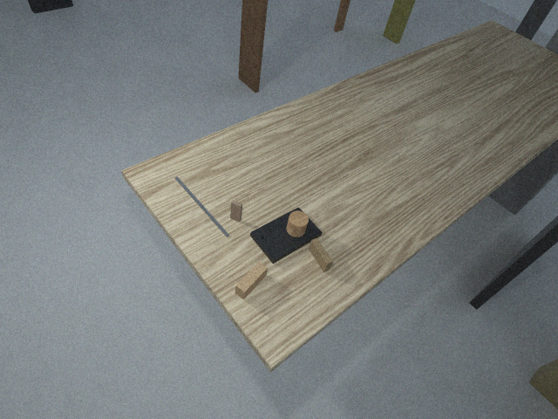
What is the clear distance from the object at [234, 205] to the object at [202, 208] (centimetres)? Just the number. 3.3
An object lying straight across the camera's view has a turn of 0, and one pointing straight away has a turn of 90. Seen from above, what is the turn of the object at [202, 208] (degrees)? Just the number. 49
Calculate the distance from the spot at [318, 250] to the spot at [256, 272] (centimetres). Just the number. 16.0
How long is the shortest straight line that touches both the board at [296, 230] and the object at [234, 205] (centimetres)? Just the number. 4.8
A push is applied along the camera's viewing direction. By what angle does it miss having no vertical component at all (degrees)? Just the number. 51
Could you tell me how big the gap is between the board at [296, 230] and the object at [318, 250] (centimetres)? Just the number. 1.4
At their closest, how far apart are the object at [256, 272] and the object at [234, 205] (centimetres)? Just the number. 14.3
